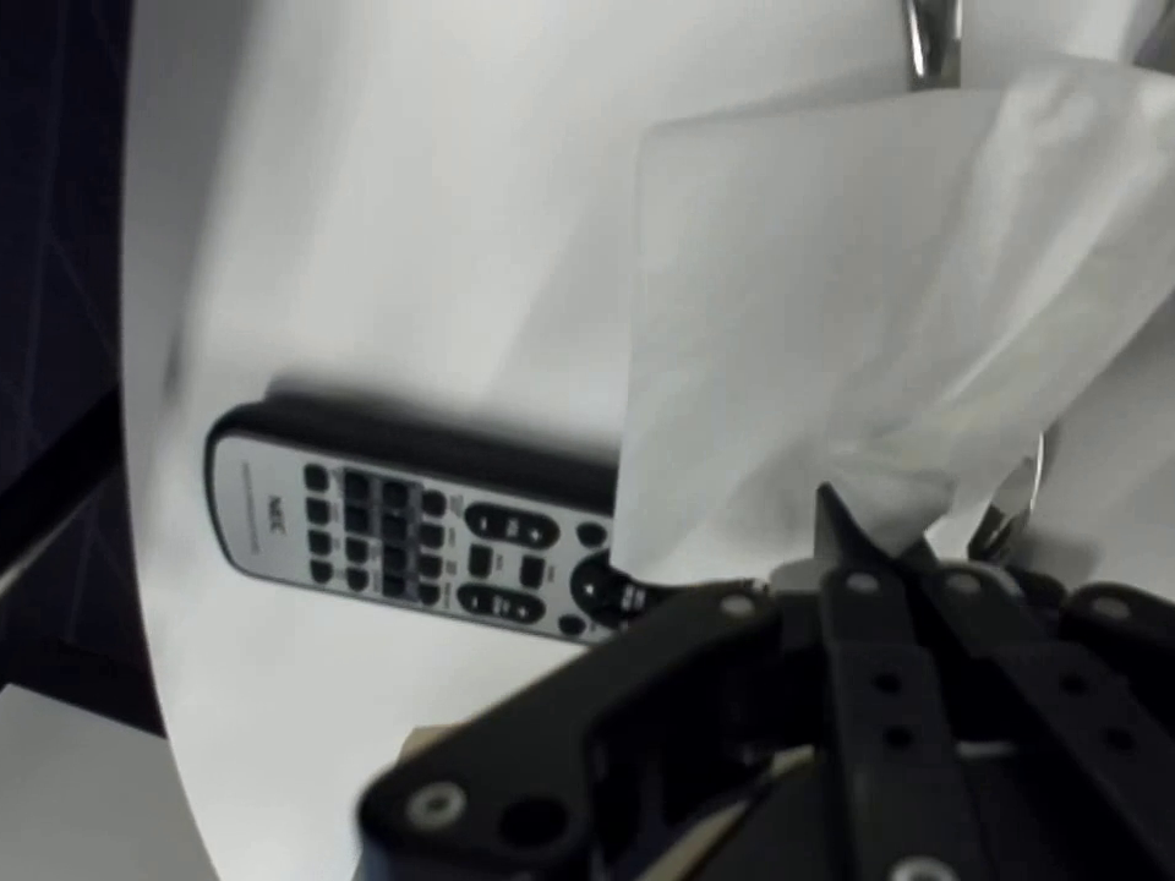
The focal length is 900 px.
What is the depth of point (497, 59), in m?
0.156
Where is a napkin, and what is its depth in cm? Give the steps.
Position in the image: (879, 387)
Edges: (881, 100), (953, 515)
Size in pixels = sqrt((953 - 881)**2 + (515 - 100)**2) = 421 px
Physical size ~ 6.9 cm
Distance from the camera = focal length * physical size / size in pixels = 900 * 6.9 / 421 = 14.8 cm
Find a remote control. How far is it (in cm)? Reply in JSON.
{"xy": [395, 512], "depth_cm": 19.7}
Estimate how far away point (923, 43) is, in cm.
14.7
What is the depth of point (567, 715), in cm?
9.8
